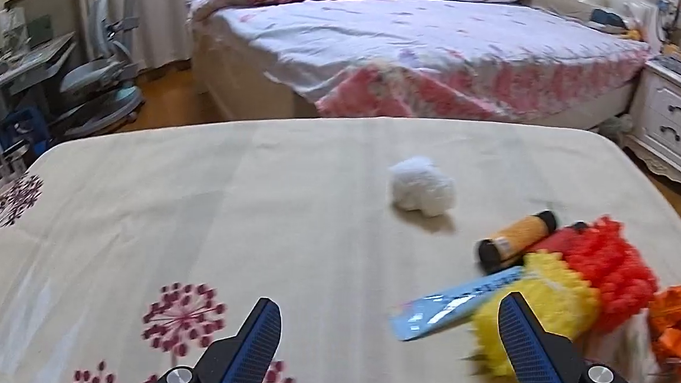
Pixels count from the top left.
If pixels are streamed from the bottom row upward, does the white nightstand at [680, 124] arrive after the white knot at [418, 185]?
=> yes
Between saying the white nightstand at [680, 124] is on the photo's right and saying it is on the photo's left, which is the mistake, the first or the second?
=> the second
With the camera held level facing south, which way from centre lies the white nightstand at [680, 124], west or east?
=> west
